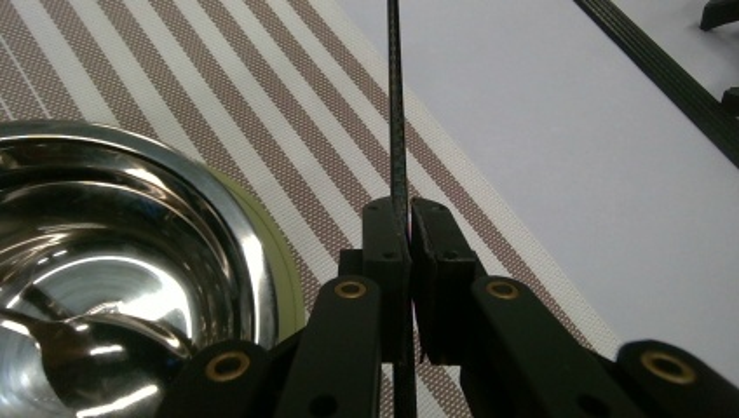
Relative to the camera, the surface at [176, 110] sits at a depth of 0.186m.
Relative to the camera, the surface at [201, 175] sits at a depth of 0.124m.
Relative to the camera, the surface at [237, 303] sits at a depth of 0.123m.
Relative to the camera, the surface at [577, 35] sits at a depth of 0.265m.
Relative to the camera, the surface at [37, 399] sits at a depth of 0.132m.
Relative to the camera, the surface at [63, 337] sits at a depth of 0.127m.
